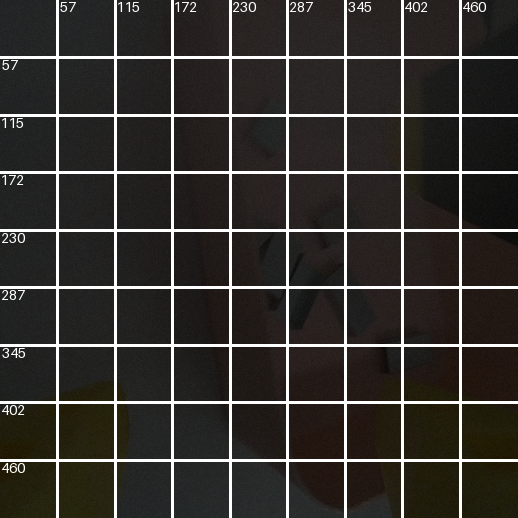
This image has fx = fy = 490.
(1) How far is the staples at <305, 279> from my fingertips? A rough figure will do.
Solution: About 9 centimetres.
